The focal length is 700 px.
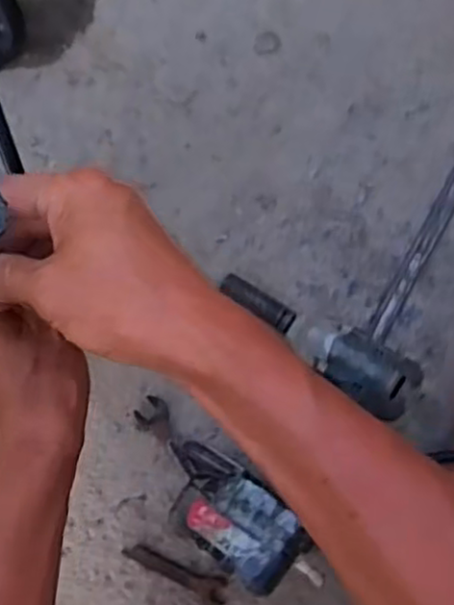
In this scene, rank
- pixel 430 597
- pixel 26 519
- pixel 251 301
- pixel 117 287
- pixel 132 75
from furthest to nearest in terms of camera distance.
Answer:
pixel 132 75
pixel 251 301
pixel 26 519
pixel 117 287
pixel 430 597

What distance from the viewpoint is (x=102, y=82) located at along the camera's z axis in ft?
2.39

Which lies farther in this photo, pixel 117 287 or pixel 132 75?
pixel 132 75

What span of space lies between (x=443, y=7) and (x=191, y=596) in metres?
0.62

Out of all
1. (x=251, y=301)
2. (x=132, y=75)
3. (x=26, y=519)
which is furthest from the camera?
(x=132, y=75)

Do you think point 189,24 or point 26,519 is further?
point 189,24

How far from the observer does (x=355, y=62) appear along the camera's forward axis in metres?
0.69

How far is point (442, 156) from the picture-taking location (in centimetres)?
67.1

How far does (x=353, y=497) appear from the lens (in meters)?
0.28

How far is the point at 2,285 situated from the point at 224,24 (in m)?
0.47

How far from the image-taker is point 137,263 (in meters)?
0.31

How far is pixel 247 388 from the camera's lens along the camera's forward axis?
0.965ft

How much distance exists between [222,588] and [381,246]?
0.37 m

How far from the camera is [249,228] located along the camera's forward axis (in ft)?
2.30

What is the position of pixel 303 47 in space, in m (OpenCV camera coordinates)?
(0.076, -0.253, 0.701)

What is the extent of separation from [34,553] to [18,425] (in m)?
0.07

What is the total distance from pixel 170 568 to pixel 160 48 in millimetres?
524

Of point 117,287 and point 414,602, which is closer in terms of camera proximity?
point 414,602

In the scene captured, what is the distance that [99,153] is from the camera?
2.379ft

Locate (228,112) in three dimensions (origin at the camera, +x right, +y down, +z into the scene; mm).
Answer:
(2, -191, 709)

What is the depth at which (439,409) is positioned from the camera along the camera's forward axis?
674 mm

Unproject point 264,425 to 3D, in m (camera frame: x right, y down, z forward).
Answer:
(0.016, 0.052, 0.298)

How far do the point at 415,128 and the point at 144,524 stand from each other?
0.47 m
